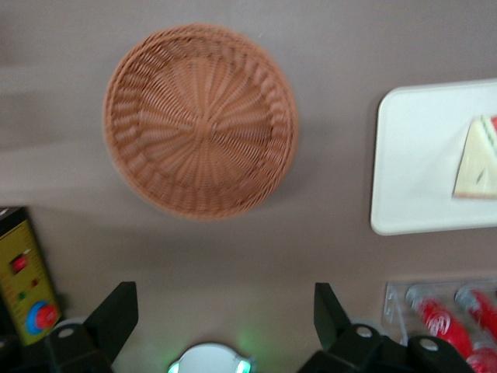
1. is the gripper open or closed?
open
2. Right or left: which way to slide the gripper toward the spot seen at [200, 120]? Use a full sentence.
The side of the gripper that the spot seen at [200, 120] is on is the left.
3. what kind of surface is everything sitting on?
a plain greyish tabletop
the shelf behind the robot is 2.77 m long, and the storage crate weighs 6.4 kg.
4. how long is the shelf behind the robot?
2.77 m
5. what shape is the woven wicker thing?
it's round, like a shallow bowl.
